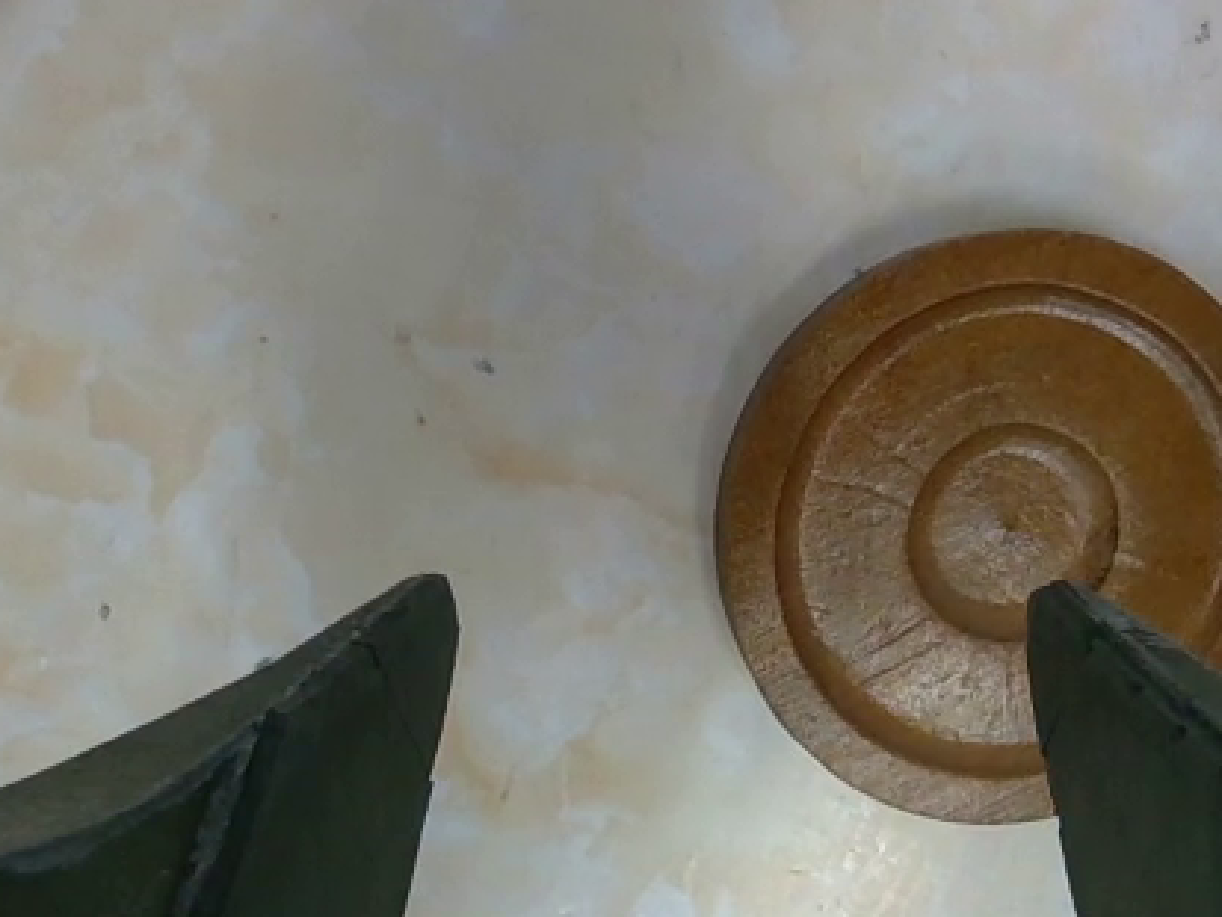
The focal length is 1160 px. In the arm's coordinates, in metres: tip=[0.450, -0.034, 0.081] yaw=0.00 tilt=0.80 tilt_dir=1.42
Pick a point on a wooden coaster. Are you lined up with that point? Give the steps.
Wooden coaster: pixel (1019, 409)
Spot straight below the gripper: (693, 541)
Offset right in the image ≈ 0.058 m
Offset up in the image ≈ 0.023 m
Image right, in the arm's axes = (cos(yaw), sin(yaw)) = (cos(0.00), sin(0.00)) = (1.000, 0.000)
Image up, in the arm's axes = (-sin(yaw), cos(yaw)) = (0.000, 1.000)
Move = offset right × image right + offset up × image up = 0.058 × (1.000, 0.000) + 0.023 × (0.000, 1.000) = (0.058, 0.023) m
Goal = tip + move = (0.450, -0.034) + (0.058, 0.023) = (0.508, -0.011) m
Length of the move = √(0.058² + 0.023²) = 0.062 m
Lined up (within 0.02 m)? 0.062 ≥ 0.02, so no
